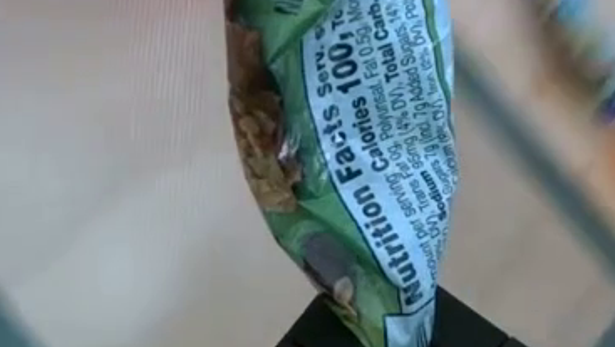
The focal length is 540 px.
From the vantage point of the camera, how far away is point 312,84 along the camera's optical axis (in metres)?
0.071

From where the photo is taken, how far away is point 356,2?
0.070 metres

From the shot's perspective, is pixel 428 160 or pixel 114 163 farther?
pixel 114 163

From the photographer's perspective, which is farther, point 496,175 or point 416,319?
point 496,175

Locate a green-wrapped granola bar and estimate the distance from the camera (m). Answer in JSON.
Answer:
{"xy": [342, 103], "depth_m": 0.071}

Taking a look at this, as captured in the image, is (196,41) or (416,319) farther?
(196,41)

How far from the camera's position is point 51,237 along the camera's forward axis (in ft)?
0.795

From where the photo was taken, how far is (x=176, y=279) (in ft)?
0.819

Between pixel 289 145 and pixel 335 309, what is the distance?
0.024m

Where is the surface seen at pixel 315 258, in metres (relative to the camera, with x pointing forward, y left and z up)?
(0.073, -0.001, -0.012)

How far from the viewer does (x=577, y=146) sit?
0.321 meters

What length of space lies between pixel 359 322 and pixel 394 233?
0.013 metres

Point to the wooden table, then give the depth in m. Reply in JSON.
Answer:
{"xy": [116, 220], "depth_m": 0.251}

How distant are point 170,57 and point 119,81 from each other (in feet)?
0.091

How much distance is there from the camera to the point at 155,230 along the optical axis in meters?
0.253

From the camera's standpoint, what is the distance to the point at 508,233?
295 mm

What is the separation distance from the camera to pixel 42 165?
250 mm

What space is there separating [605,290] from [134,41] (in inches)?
11.38

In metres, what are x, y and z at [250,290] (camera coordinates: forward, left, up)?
(0.256, 0.027, -0.056)
